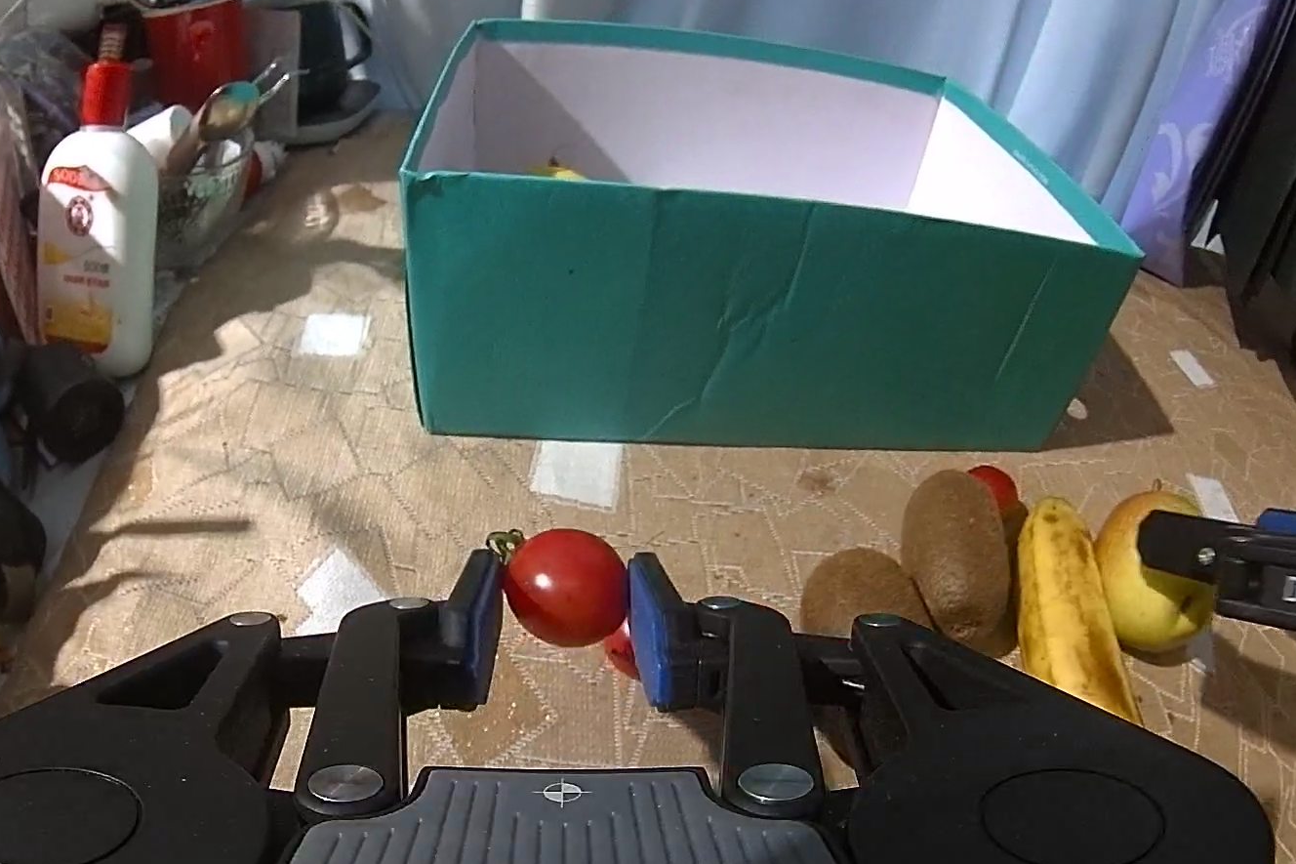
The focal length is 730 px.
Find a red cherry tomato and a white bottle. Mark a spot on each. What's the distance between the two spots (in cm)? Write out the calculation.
Red cherry tomato: at (565, 580), depth ~ 13.3 cm
White bottle: at (99, 180), depth ~ 27.8 cm
Difference across the image ~ 25.2 cm
Depth difference = 27.8 - 13.3 = 14.5 cm
Total distance = sqrt(difference across the image**2 + depth difference**2) = sqrt(25.2**2 + 14.5**2) = 29.1 cm
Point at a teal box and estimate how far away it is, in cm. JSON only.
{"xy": [798, 245], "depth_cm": 22.2}
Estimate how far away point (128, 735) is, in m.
0.061
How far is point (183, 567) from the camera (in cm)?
22.8
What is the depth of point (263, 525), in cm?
24.4
